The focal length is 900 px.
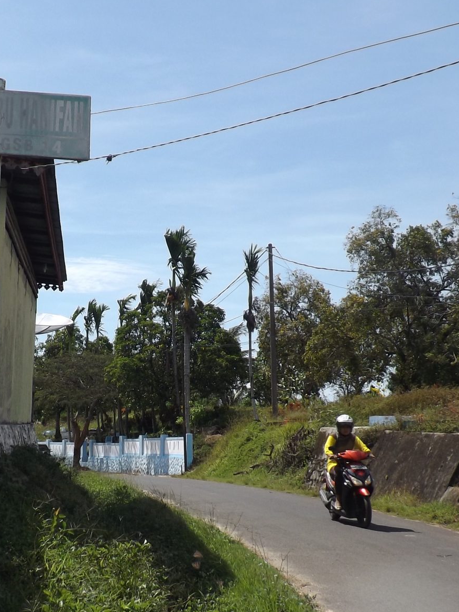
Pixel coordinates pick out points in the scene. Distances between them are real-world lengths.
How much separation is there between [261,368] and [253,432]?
15.9 meters

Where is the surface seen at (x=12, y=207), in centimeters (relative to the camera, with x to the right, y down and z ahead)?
(-309, -140, 1278)

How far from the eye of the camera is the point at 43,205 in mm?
12732

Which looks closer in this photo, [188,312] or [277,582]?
[277,582]

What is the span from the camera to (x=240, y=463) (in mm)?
31480

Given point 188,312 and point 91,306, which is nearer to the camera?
point 188,312

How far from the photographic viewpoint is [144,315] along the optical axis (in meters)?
46.8

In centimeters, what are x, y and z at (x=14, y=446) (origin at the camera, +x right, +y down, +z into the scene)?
(-306, 200, 1254)

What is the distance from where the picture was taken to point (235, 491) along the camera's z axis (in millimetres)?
20943

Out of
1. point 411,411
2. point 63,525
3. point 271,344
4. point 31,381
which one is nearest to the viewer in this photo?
point 63,525

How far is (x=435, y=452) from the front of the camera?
17.7 m

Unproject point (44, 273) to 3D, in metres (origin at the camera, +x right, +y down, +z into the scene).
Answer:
(-3.73, -0.64, 18.06)

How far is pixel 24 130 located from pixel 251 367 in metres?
41.3

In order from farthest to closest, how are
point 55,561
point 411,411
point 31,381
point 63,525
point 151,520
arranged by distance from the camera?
point 411,411
point 31,381
point 151,520
point 63,525
point 55,561

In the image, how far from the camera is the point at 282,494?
20.2 metres

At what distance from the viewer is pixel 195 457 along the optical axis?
38.1 meters

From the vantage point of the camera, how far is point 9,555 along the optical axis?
6.05 meters

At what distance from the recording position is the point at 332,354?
128 feet

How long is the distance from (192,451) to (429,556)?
28.3 meters

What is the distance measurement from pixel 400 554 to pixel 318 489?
11621 millimetres

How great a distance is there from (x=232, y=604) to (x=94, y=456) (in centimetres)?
3920

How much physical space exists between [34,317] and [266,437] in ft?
46.3

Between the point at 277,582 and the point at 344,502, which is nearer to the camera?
the point at 277,582
